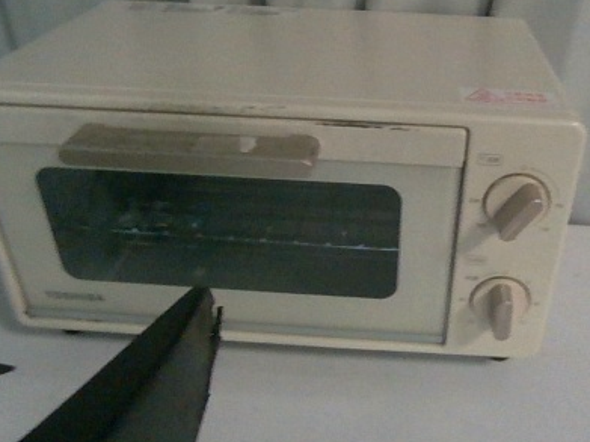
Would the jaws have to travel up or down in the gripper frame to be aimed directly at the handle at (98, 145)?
Down.

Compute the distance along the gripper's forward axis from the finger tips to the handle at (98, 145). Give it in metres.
0.190 m.

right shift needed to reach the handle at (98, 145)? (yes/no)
No.

